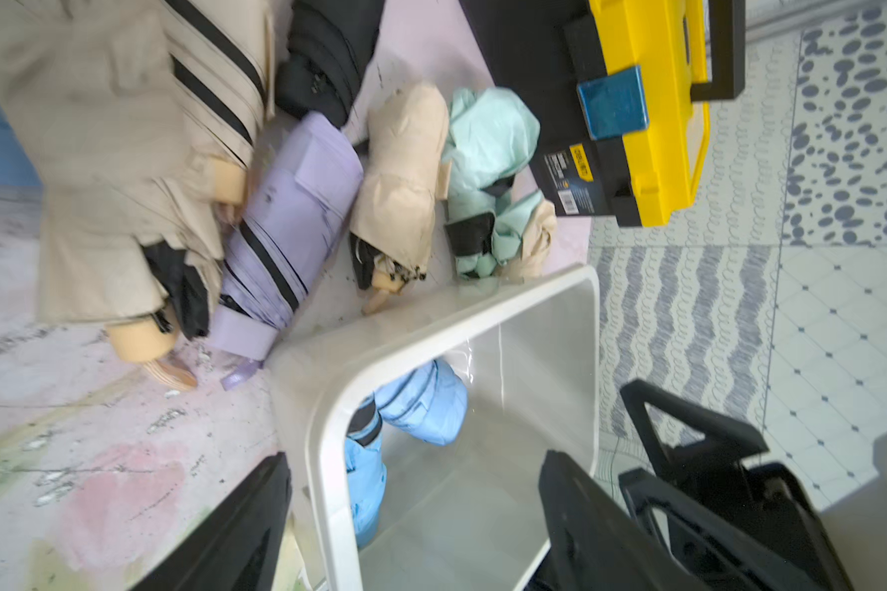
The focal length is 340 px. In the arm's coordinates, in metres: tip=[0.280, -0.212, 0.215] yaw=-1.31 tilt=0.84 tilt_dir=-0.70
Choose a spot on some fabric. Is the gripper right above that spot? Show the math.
Fabric: at (394, 210)
Spot straight below the gripper: (329, 417)
Offset right in the picture: about 0.100 m
Offset up in the picture: about 0.100 m
Picture right, in the arm's axes = (cos(yaw), sin(yaw)) = (cos(-1.31), sin(-1.31)) = (0.258, -0.966)
Picture up, in the arm's axes = (-sin(yaw), cos(yaw)) = (0.966, 0.258)
Move = offset right * picture right + offset up * picture up = 0.100 * (0.258, -0.966) + 0.100 * (0.966, 0.258) = (0.122, -0.071) m
New position = tip + move = (0.280, -0.212) + (0.122, -0.071) = (0.402, -0.283) m
Length of the move = sqrt(0.122^2 + (-0.071)^2) = 0.141 m
Lined up (within 0.02 m)? 0.141 >= 0.02, so no
